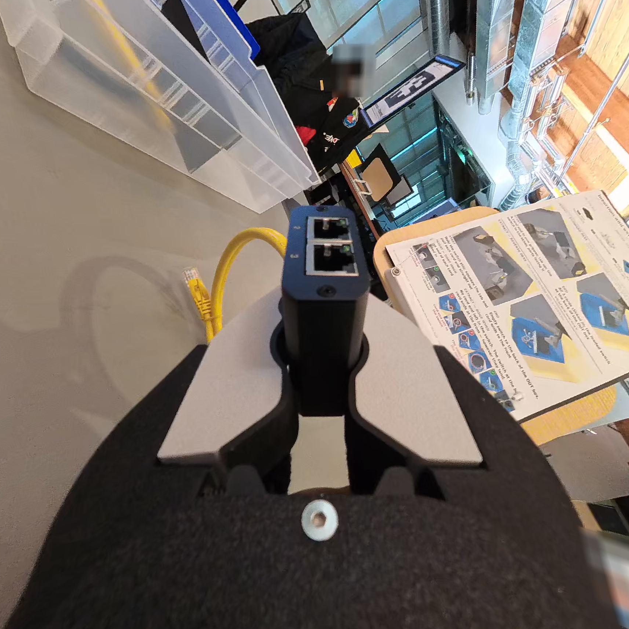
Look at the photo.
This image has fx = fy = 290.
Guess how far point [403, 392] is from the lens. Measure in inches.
3.0 in
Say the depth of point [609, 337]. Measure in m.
0.400 m
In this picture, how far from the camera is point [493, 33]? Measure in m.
3.542 m
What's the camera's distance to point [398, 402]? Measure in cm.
7.4 cm
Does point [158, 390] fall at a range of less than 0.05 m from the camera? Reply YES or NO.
NO
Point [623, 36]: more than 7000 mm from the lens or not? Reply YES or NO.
NO
